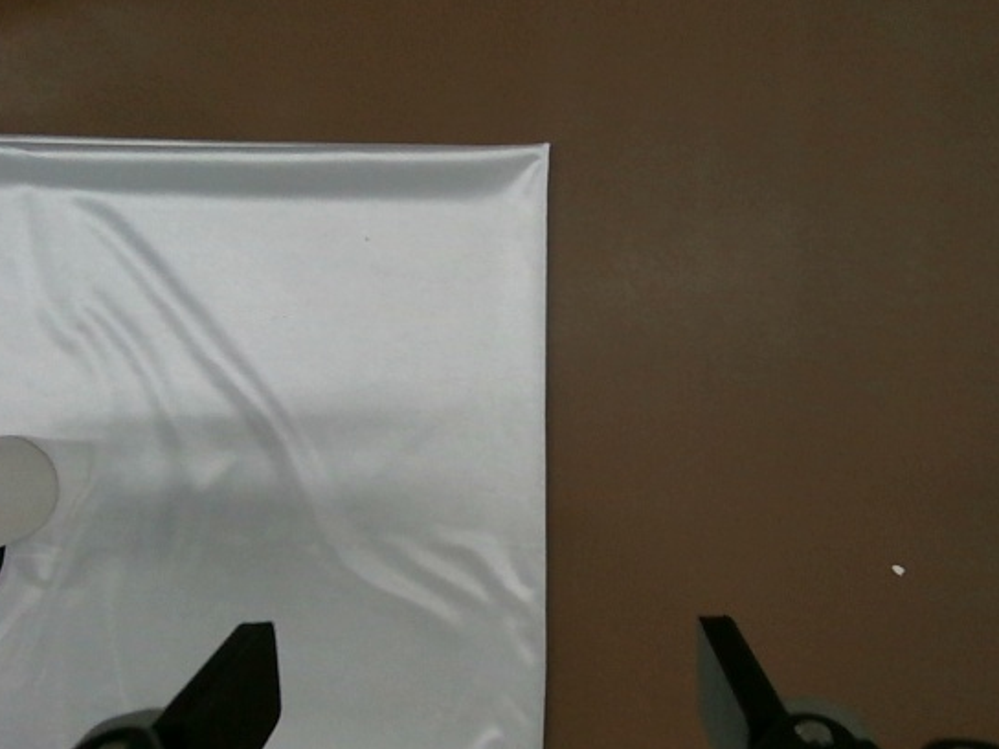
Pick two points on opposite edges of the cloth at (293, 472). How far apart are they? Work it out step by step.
Real span ≈ 40.4 cm
Edge pixels: (62, 472), (543, 474)
Apparent span = sqrt((543 - 62)^2 + (474 - 472)^2) = 481 px
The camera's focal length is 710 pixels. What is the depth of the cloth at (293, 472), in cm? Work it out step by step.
Depth = focal length * real span / apparent span = 710 * 40.4 / 481 = 59.6 cm
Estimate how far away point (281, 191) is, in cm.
58.0
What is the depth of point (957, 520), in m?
0.60
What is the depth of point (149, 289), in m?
0.58
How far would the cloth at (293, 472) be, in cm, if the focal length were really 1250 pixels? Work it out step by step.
Depth = focal length * real span / apparent span = 1250 * 40.4 / 481 = 105.0 cm
